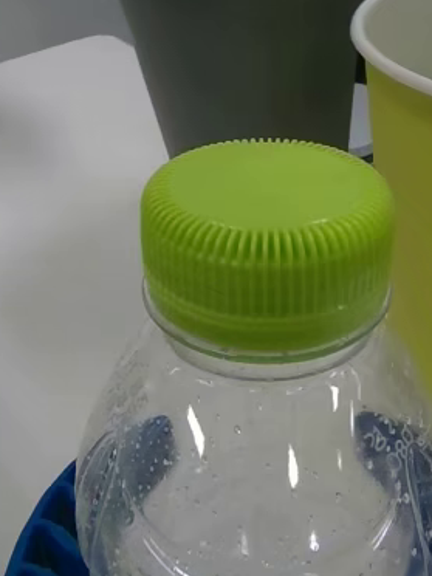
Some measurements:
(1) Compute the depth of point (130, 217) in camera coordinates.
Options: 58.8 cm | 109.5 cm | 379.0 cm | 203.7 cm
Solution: 58.8 cm
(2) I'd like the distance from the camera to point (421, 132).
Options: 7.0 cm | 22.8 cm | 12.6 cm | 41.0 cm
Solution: 22.8 cm
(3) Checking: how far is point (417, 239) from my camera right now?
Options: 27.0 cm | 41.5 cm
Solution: 27.0 cm
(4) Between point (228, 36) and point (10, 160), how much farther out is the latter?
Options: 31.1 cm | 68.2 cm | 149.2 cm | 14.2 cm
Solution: 31.1 cm
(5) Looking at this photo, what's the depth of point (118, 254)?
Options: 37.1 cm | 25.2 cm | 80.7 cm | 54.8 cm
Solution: 54.8 cm
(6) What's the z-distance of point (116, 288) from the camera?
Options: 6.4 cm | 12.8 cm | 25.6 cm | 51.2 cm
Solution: 51.2 cm
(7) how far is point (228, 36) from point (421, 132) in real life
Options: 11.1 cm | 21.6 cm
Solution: 21.6 cm
